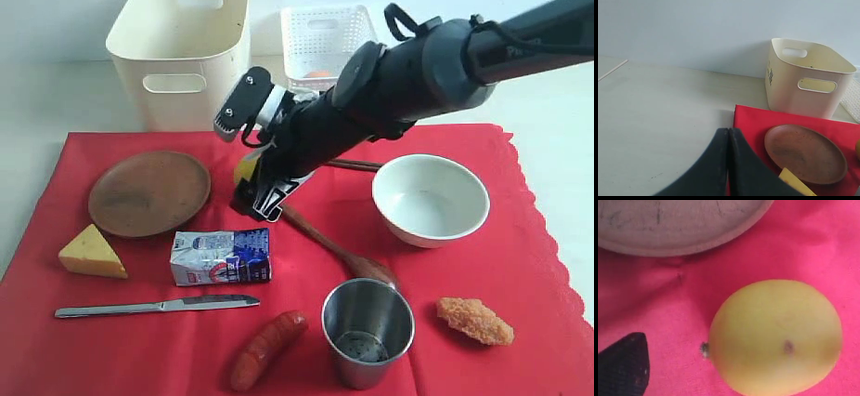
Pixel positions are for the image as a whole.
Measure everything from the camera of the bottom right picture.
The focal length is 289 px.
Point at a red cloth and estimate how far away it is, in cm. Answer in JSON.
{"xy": [829, 232], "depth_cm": 18.3}
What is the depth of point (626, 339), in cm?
10.7
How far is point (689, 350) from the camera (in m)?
0.15
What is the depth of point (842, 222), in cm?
18.5
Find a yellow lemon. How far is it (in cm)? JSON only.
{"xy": [776, 338], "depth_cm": 11.4}
